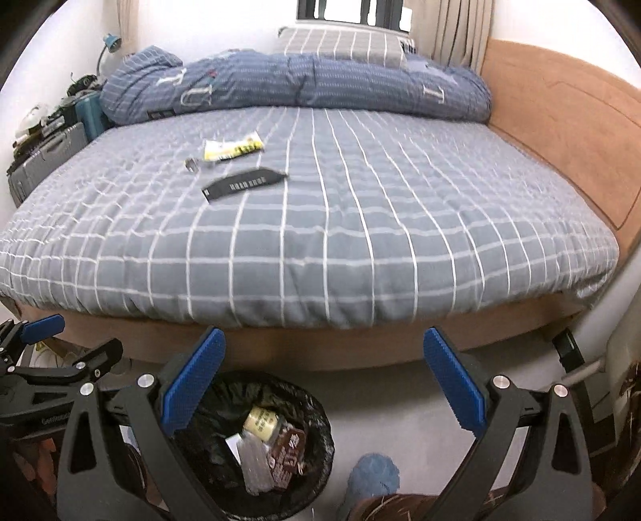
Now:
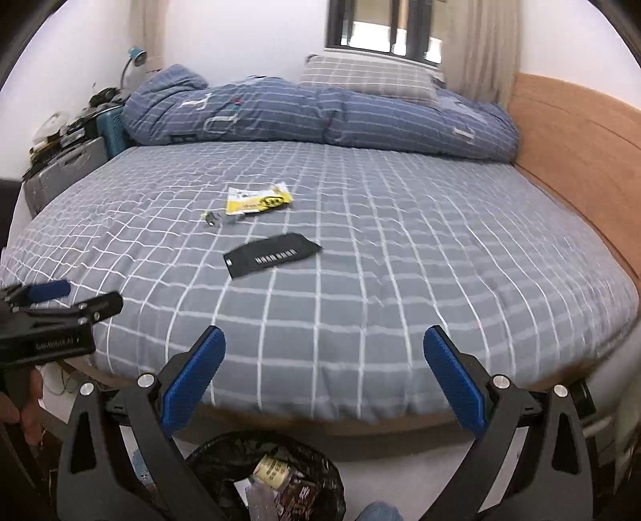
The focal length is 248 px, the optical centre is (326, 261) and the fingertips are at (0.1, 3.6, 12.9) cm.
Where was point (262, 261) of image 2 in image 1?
[235, 187]
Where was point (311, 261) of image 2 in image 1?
[279, 184]
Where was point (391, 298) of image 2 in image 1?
[352, 208]
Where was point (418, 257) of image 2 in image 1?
[381, 183]
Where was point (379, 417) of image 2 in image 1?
[350, 320]
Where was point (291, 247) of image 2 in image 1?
[262, 176]
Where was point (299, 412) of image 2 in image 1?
[270, 313]
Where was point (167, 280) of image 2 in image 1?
[151, 213]
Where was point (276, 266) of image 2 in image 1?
[247, 189]
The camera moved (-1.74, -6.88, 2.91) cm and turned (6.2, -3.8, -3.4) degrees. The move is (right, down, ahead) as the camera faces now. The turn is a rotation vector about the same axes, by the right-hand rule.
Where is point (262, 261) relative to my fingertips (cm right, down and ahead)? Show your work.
Match in image 1: (235, 187)
Lens distortion: too large to triangulate
Depth ≈ 28.7 cm
Right of the camera ≈ -7.7 cm
Down from the camera ≈ 0.0 cm
From the fingertips = (right, down, depth) - fingertips = (-7.7, 0.0, 28.7) - (0.1, 3.6, 12.9) = (-7.8, -3.6, 15.8) cm
Is that point where the fingertips would close? no
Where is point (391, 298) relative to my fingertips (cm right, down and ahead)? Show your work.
Match in image 1: (352, 208)
Lens distortion: small
Without the rotation = (352, 208) rotated by (-6.2, 3.8, 3.4) degrees = (370, 237)
Shift in y = 237 - 298 = -61 px
Pixels from centre = 237 - 261 = -24 px
Depth = (focal length · move down - pixels from centre · move ahead) / shift = (248 · (-6.88) - (-24) · 2.91) / (-61) = (-1706.24 - (-69.84)) / (-61) = -1636.4 / (-61) = 26.8 cm
Right of the camera ≈ 7.3 cm
Down from the camera ≈ 4.1 cm
From the fingertips = (right, down, depth) - fingertips = (7.3, 4.1, 26.8) - (0.1, 3.6, 12.9) = (7.2, 0.5, 13.9) cm
Is that point where the fingertips would close? no
